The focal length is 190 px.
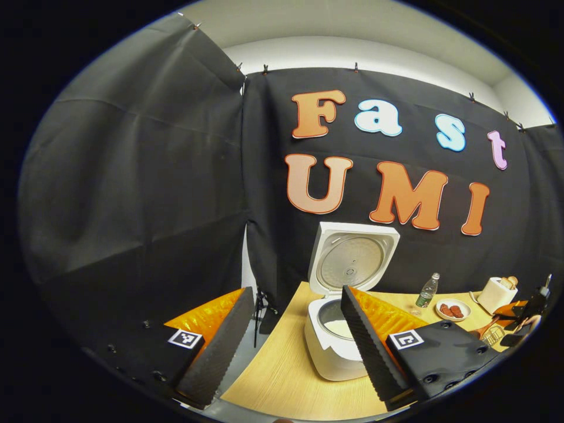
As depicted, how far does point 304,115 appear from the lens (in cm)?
82.6

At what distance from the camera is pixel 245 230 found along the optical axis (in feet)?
3.399

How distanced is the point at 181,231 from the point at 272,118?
0.791 metres

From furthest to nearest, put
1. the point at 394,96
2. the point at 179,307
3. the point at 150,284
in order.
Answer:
the point at 394,96
the point at 179,307
the point at 150,284

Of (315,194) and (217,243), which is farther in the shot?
(315,194)

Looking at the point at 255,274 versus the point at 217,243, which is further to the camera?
the point at 255,274

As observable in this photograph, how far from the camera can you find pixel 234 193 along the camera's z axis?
915mm

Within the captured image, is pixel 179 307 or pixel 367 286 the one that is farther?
pixel 179 307

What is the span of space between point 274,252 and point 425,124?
3.741ft

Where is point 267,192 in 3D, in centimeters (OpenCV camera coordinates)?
(-7.7, -11.4, 98.4)

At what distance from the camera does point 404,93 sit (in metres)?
0.621

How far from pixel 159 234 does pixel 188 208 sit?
15.7 cm

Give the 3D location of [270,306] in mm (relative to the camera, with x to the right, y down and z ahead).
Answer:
(-91, 746, 1151)

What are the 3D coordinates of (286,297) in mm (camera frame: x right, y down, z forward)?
(20, 623, 1082)

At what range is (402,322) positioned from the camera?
7.3cm

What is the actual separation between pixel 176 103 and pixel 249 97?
1.867 feet

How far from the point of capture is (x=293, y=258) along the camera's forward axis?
996 millimetres

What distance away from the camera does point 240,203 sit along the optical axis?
3.189 feet

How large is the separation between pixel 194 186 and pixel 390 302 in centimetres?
98.3

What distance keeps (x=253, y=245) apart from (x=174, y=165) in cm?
67.2

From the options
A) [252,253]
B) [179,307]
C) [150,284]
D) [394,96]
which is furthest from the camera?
[252,253]

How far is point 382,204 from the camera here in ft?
2.435

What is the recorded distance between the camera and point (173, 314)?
20.11 inches
